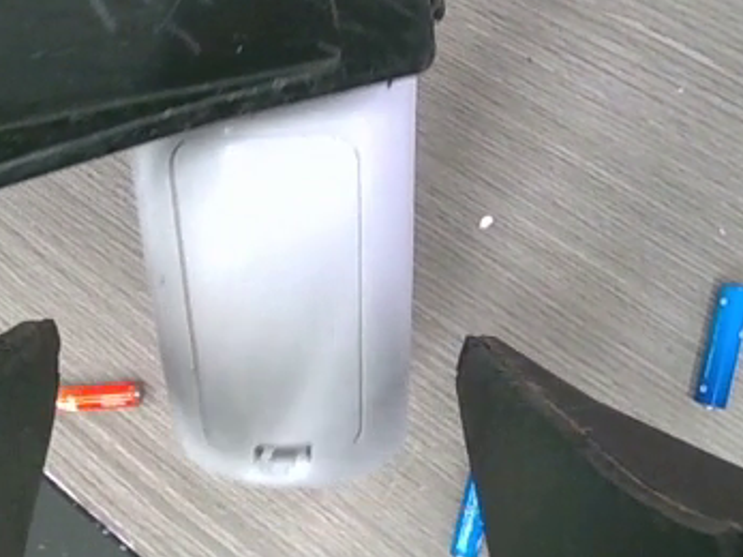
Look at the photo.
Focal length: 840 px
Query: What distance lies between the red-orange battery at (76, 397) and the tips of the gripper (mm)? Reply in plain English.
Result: About 214 millimetres from the red-orange battery at (76, 397).
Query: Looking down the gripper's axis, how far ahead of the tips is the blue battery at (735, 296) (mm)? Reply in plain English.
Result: About 89 millimetres.
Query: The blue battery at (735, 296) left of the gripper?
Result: no
